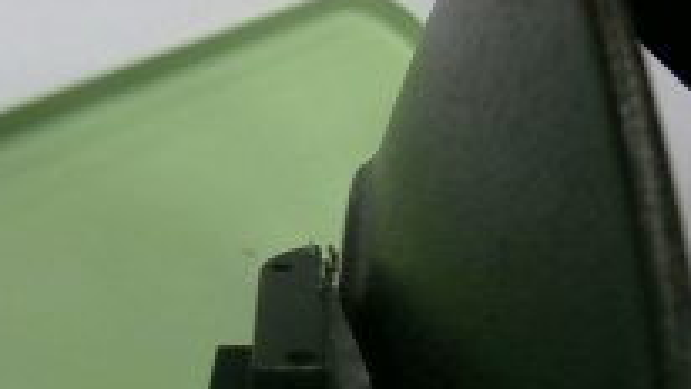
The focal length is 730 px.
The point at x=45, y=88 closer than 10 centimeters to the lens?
no

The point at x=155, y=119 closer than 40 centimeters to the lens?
yes

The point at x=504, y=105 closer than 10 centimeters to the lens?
yes

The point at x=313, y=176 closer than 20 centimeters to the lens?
no

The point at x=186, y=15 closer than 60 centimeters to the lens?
yes

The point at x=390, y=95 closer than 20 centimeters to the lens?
no

